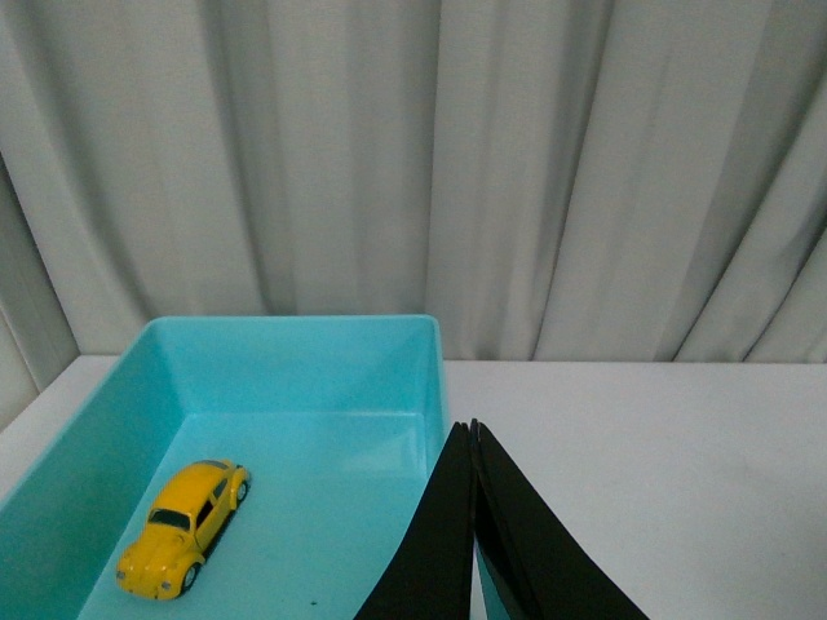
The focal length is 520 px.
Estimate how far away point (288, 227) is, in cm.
47.4
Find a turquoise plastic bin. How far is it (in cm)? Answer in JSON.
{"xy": [326, 403], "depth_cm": 47.2}
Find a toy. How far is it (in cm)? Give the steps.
Position in the image: (159, 567)
Endpoints: (150, 508), (211, 544)
Span in pixels = √((211 − 150)² + (544 − 508)²) = 71 px
Physical span ≈ 4.7 cm
Distance = focal length × physical span ÷ span in pixels = 520 × 4.7 ÷ 71 = 34.4 cm
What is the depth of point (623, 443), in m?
0.460
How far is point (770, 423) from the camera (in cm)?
48.4
